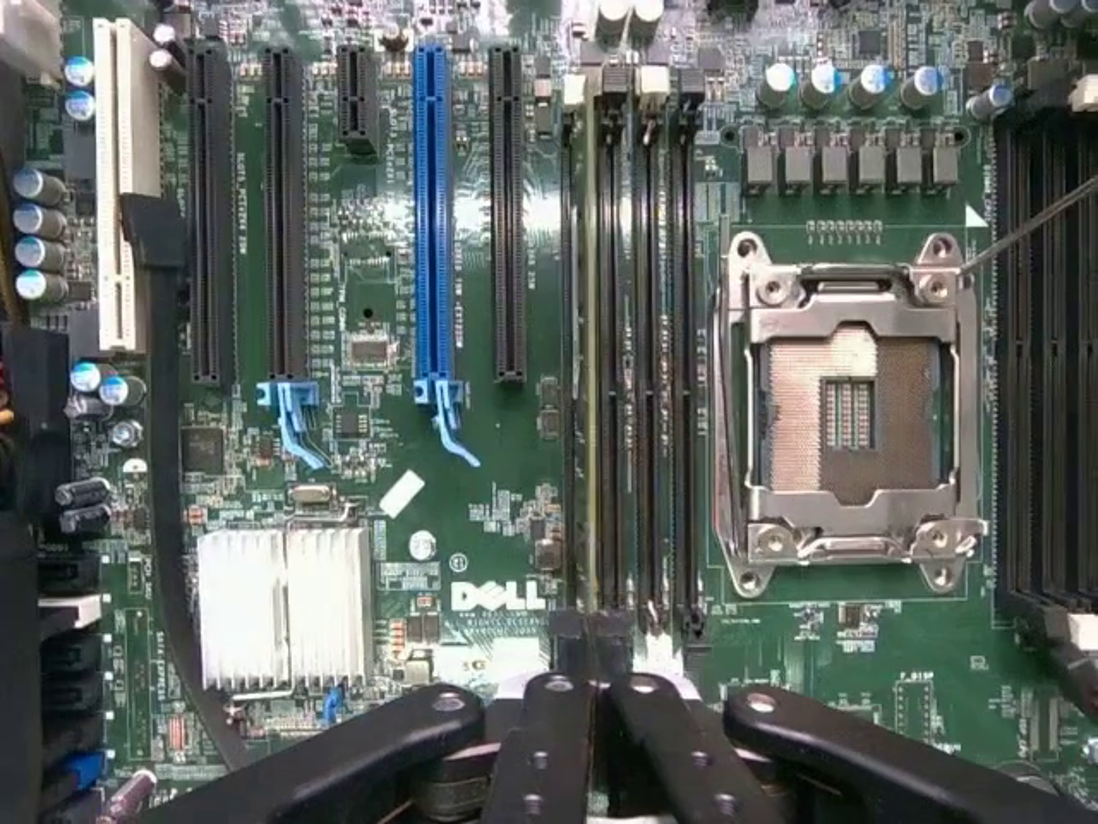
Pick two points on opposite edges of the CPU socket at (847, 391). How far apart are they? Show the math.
Actual span ≈ 8.3 cm
Endpoints: (845, 265), (850, 563)
Span in pixels = √((850 − 845)² + (563 − 265)²) = 298 px
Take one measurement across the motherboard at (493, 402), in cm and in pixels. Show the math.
Actual span ≈ 28.2 cm
Endpoints: (67, 402), (1085, 402)
Span in pixels = 1085 − 67 = 1018 px
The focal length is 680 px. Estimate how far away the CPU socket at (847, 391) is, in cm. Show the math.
Distance from the camera = focal length × actual span ÷ span in pixels = 680 × 8.3 ÷ 298 = 18.9 cm
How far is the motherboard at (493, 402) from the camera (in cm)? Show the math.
Distance from the camera = focal length × actual span ÷ span in pixels = 680 × 28.2 ÷ 1018 = 18.8 cm
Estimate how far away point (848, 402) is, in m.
0.190
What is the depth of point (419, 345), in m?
0.182
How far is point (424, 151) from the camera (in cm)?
18.2
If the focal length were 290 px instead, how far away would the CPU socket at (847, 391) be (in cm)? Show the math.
Distance from the camera = focal length × actual span ÷ span in pixels = 290 × 8.3 ÷ 298 = 8.1 cm
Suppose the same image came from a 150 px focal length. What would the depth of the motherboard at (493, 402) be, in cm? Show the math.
Distance from the camera = focal length × actual span ÷ span in pixels = 150 × 28.2 ÷ 1018 = 4.2 cm
